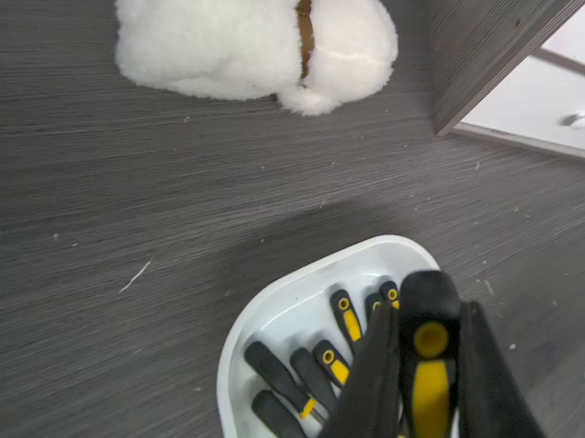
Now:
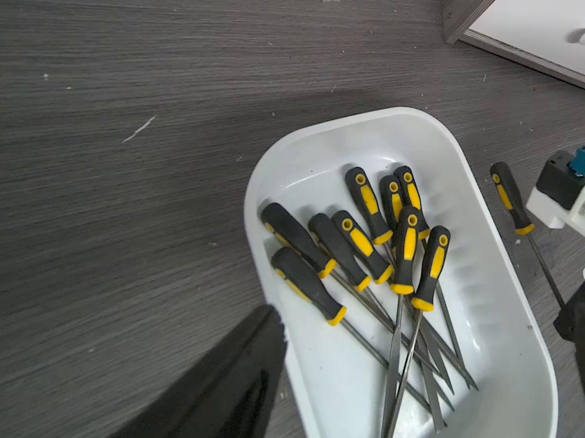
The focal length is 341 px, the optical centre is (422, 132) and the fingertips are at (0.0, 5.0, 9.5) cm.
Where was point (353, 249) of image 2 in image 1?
[334, 383]
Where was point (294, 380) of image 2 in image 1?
out of view
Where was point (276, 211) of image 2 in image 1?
[257, 351]
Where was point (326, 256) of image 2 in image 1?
[305, 396]
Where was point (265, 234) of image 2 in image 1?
[248, 374]
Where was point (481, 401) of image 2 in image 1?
out of view
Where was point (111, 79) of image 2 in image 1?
[113, 230]
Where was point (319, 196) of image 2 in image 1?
[305, 323]
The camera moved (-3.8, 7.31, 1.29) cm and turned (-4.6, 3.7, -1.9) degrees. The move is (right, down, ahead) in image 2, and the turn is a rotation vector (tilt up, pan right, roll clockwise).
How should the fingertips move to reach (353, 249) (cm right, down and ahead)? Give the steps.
Same point in image 1: (334, 383)
Lens distortion: small, but non-square pixels can throw off triangulation
Depth ≈ 25.2 cm
Right of the camera ≈ -5.1 cm
Down from the camera ≈ 8.2 cm
Offset = (right, down, depth) − fingertips = (-5.1, 8.2, 25.2) − (0.0, 5.0, 9.5) = (-5.1, 3.2, 15.7) cm
Between the fingers? no
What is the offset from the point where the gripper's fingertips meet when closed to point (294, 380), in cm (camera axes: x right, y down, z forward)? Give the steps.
Same point in image 1: out of view, so can't triangulate
Depth ≈ 16.1 cm
Right of the camera ≈ -6.1 cm
Down from the camera ≈ 11.1 cm
Offset = (right, down, depth) − fingertips = (-6.1, 11.1, 16.1) − (0.0, 5.0, 9.5) = (-6.1, 6.1, 6.6) cm
Between the fingers? no
